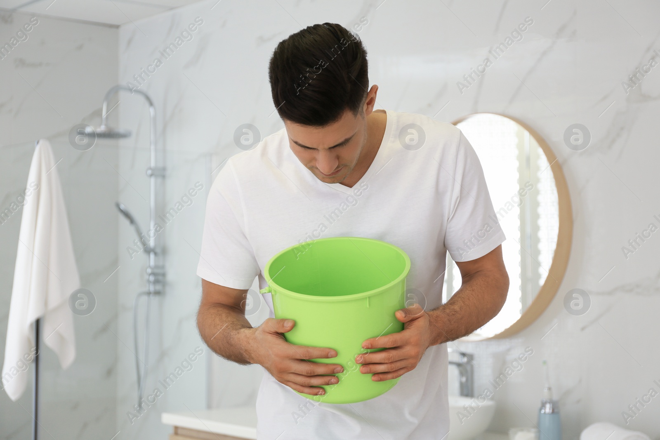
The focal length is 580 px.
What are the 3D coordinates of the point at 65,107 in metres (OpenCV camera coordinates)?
(-1.26, -0.54, 2.78)

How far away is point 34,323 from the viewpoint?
2121 mm

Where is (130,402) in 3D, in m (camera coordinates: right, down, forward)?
(-0.85, 0.78, 2.49)

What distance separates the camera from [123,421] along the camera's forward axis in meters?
2.49

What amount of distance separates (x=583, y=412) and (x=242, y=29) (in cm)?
189

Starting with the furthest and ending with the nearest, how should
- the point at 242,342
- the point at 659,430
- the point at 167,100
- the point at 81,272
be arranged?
the point at 167,100, the point at 81,272, the point at 659,430, the point at 242,342

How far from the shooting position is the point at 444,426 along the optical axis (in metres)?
0.99

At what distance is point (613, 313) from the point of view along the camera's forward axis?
161 cm

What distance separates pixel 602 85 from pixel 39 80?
240 cm

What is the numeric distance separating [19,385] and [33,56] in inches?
59.3

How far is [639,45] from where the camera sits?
5.15ft

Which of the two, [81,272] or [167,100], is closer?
[81,272]

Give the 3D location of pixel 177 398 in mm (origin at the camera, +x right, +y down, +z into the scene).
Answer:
(-658, 767, 2508)

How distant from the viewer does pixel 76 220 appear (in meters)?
2.27

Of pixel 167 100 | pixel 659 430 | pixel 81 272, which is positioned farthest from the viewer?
pixel 167 100

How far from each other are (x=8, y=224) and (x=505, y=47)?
1.92 meters

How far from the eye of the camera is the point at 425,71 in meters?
1.95

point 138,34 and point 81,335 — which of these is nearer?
point 81,335

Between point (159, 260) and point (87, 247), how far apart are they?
12.7 inches

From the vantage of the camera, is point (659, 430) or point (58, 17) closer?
point (659, 430)

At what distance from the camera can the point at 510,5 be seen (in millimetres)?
1767

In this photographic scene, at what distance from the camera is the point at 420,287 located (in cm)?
98

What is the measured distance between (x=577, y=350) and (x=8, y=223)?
6.79 ft
